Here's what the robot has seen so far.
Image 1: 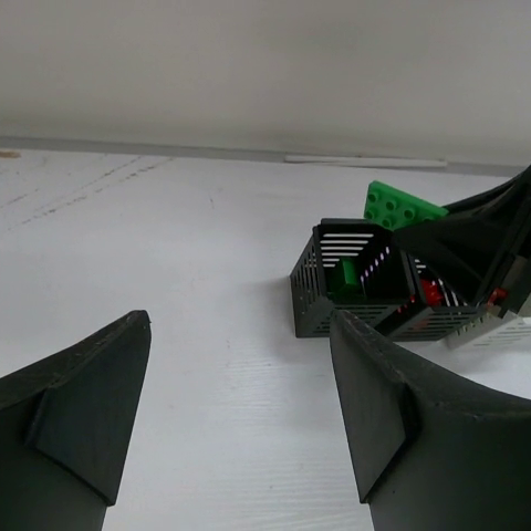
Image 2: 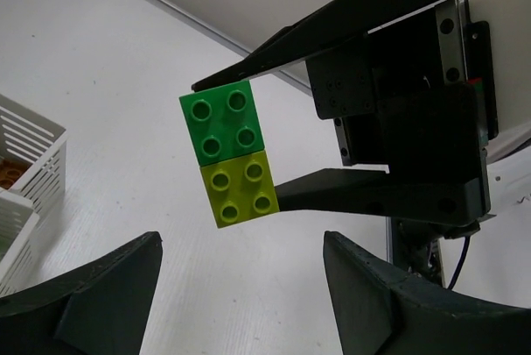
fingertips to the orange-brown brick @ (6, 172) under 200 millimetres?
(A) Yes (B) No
(B) No
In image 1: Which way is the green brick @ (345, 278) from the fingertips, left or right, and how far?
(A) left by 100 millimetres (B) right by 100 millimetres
(B) right by 100 millimetres
